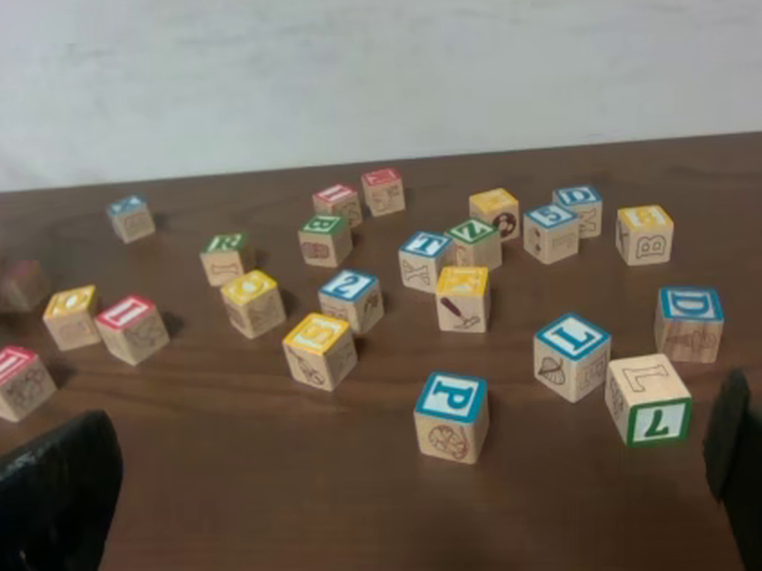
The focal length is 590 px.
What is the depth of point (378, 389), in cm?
34.2
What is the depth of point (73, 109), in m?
0.627
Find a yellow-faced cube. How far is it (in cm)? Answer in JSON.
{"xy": [316, 344], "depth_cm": 33.5}
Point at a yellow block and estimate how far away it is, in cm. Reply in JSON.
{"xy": [461, 279], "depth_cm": 36.9}
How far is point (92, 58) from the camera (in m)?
0.597
